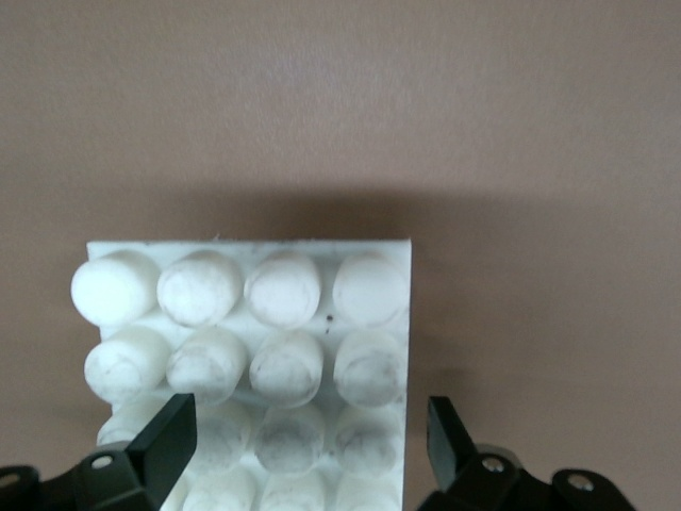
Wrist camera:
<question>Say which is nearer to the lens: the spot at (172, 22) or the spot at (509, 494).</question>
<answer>spot at (509, 494)</answer>
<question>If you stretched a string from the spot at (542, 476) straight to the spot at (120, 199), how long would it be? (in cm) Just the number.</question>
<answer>21.6</answer>
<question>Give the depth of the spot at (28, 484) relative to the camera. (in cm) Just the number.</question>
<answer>9.8</answer>
